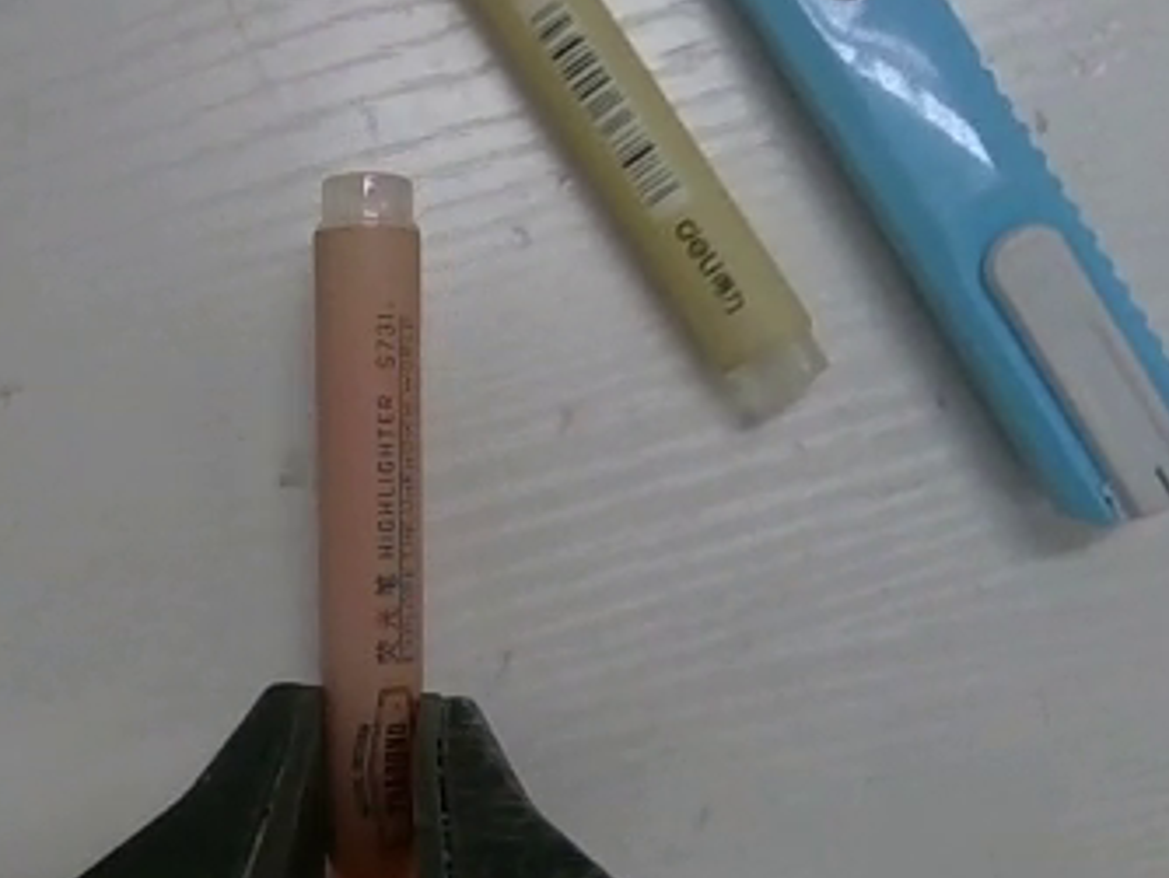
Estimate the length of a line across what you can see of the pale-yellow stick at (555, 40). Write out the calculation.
Actual size ≈ 1.2 cm
Opposite edges: (513, 69), (606, 6)
Size in pixels = √((606 - 513)² + (69 - 6)²) = 112 px
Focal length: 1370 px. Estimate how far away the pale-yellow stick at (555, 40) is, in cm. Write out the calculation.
Distance from the camera = focal length × actual size / size in pixels = 1370 × 1.2 / 112 = 14.7 cm
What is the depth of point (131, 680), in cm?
16.0
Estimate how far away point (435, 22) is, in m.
0.16
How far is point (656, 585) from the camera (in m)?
0.16
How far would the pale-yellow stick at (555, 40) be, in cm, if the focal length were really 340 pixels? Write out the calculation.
Distance from the camera = focal length × actual size / size in pixels = 340 × 1.2 / 112 = 3.6 cm
